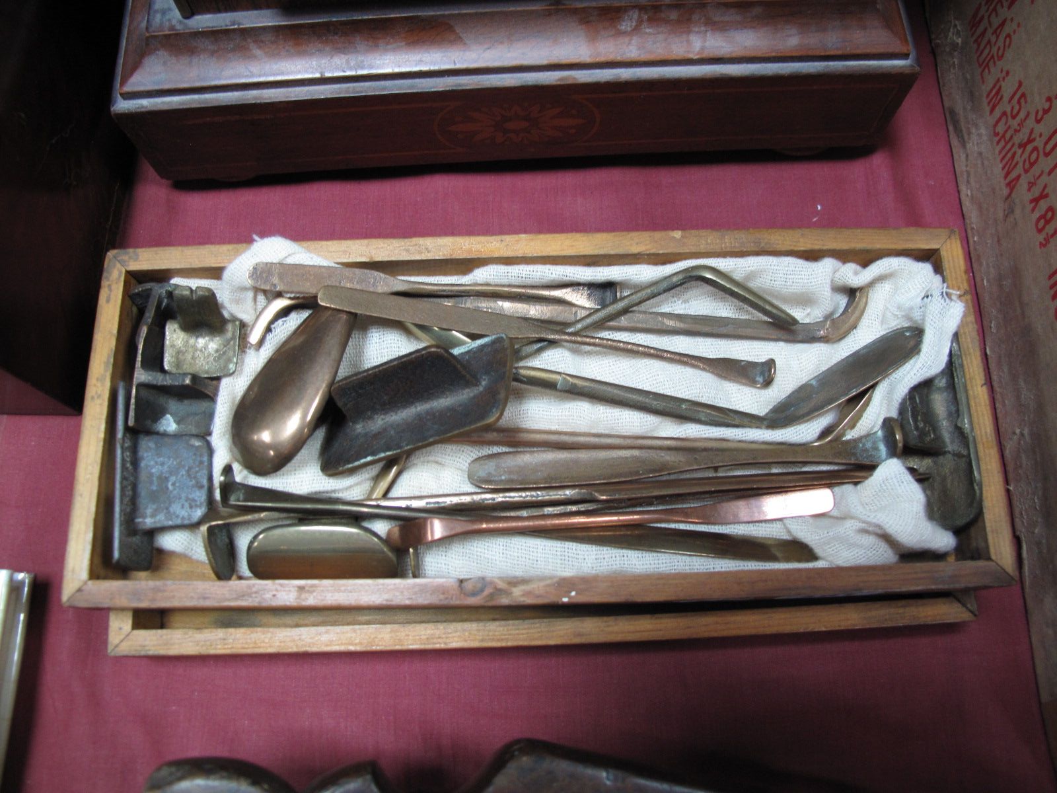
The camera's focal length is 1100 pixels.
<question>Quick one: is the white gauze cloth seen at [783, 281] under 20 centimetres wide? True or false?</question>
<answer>True</answer>
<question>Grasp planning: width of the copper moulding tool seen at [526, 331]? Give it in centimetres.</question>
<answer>1.3 centimetres</answer>
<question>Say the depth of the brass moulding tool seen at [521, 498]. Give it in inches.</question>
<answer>16.1 inches</answer>
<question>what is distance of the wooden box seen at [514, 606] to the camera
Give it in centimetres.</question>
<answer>41.4 centimetres</answer>
